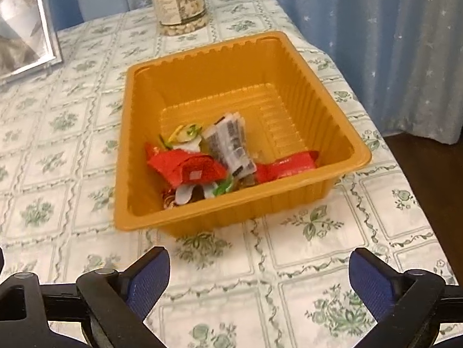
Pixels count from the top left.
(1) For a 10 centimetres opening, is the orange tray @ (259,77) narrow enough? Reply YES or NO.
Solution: NO
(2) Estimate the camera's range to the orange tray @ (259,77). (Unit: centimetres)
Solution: 49.0
